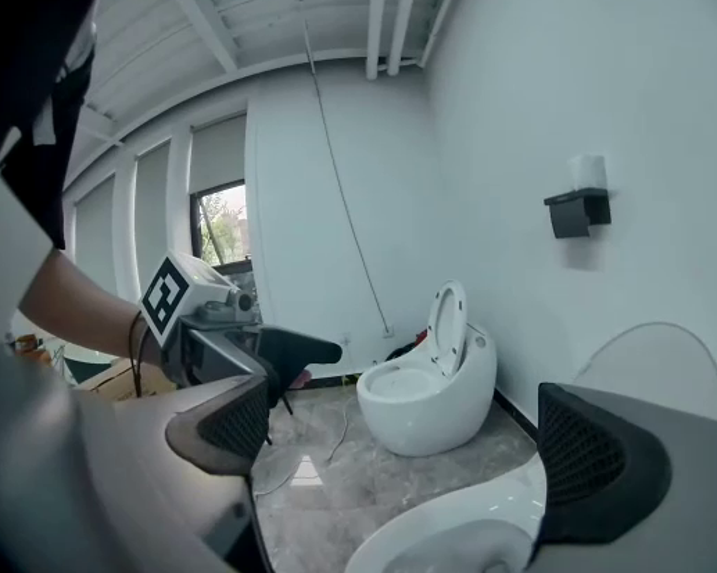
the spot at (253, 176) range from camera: 1.53 m
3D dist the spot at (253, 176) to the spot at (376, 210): 1.04 m
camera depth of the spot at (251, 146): 1.51 m
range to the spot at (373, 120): 1.44 m
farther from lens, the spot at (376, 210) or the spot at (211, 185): The spot at (211, 185)
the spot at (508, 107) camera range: 0.61 m
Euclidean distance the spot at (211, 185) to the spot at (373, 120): 1.62 m
